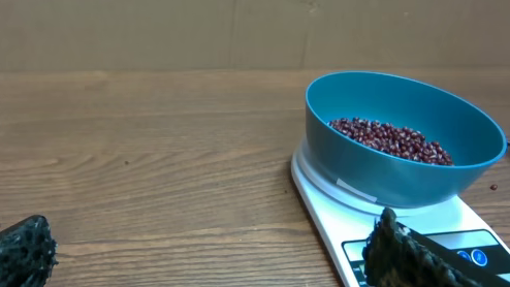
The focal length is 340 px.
How far should you strafe to line up with the white scale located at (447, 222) in cm? Leave out the unit. Use signs: + is right.
20.8

The bowl located at (401, 183), left or right of the fingertips, and how much in cm? Leave out the unit. Count right as positive.
14.1

Would moving the gripper 6.6 cm in its pointing direction leave it still before the white scale? Answer yes or no.
Yes

